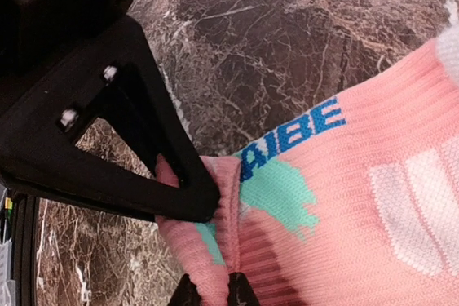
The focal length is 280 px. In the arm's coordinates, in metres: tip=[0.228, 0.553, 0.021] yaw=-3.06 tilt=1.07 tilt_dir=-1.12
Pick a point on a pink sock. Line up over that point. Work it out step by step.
Pink sock: at (347, 218)
Going straight down, the gripper lands at: (228, 285)
Error right in the image ≈ 0.050 m
Error up in the image ≈ 0.017 m
Image right, in the arm's axes = (cos(yaw), sin(yaw)) = (cos(-3.06), sin(-3.06)) = (-0.997, -0.082)
Image up, in the arm's axes = (-sin(yaw), cos(yaw)) = (0.082, -0.997)
Move = error right × image right + error up × image up = 0.050 × (-0.997, -0.082) + 0.017 × (0.082, -0.997) = (-0.048, -0.021) m
Target = tip + move = (0.228, 0.553) + (-0.048, -0.021) = (0.180, 0.532) m
Length of the move = √((-0.048)² + (-0.021)²) = 0.052 m
Lined up to begin with (within 0.02 m)? 0.052 ≥ 0.02, so no
